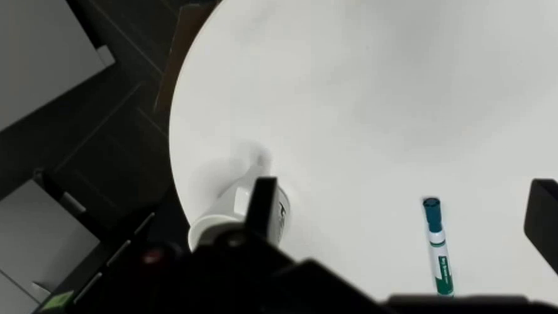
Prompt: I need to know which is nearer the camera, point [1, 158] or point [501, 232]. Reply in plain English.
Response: Point [501, 232], I think.

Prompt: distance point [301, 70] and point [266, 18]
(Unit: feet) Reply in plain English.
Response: Straight line: 0.2 feet.

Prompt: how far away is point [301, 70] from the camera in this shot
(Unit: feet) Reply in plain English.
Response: About 1.5 feet from the camera.

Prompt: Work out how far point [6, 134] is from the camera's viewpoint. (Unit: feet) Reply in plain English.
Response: I'd estimate 5.3 feet.

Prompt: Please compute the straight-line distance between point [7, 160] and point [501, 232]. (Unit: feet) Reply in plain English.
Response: About 5.6 feet apart.

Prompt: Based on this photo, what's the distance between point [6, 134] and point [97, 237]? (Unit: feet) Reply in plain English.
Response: 1.5 feet

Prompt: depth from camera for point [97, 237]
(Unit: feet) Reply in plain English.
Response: Estimated at 5.5 feet.

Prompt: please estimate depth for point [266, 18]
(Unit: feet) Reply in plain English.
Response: It's 1.4 feet away.

